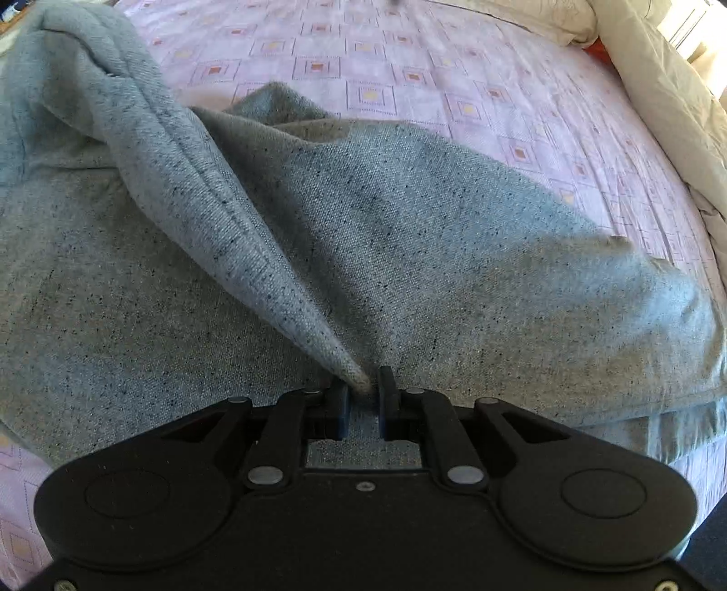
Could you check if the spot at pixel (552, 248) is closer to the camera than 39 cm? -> Yes.
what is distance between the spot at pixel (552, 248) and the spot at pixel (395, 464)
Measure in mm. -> Around 140 mm, point to point.
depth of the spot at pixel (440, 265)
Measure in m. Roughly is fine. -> Around 0.16 m.
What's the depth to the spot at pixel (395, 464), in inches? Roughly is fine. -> I'd estimate 5 in.
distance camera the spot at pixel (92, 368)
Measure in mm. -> I'd estimate 120 mm.
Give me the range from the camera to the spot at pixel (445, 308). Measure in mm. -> Roughly 153 mm from the viewpoint.
